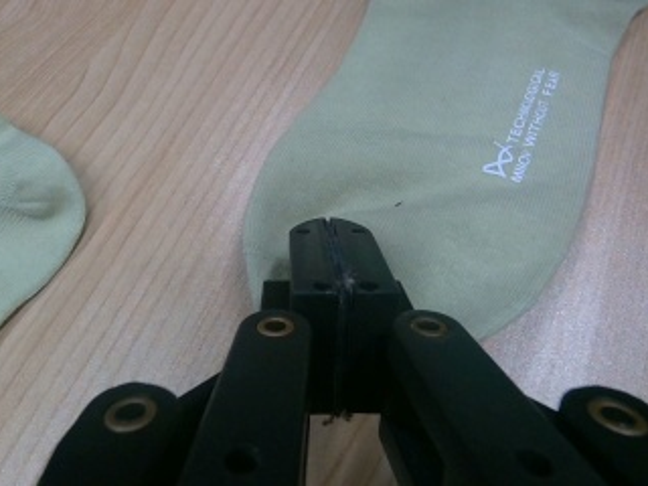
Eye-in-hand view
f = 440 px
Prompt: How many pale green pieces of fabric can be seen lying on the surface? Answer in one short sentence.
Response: There are two pale green pieces of fabric.

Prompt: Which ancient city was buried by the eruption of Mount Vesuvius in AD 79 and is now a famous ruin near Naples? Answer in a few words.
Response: Pompeii

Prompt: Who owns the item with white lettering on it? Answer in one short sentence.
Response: The photo can't tell us who owns it.

Prompt: Compared with the spot at (187, 43), is the spot at (11, 276) closer to the camera?
Response: yes

Prompt: What's the range from the camera to the sock at (452, 152) in inches?
Response: Roughly 4.4in from the viewpoint.

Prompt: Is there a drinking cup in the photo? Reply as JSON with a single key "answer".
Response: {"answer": "no"}

Prompt: From the camera, how far is the spot at (341, 381) in inches?
Response: The spot at (341, 381) sits about 3.1in away.

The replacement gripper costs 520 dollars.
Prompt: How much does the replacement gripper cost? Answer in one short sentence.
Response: The replacement gripper costs 520 dollars.

Prompt: If you stretched a string from the spot at (193, 432) straight to the sock at (452, 152), how long would it be in inches?
Response: Around 3.4in.

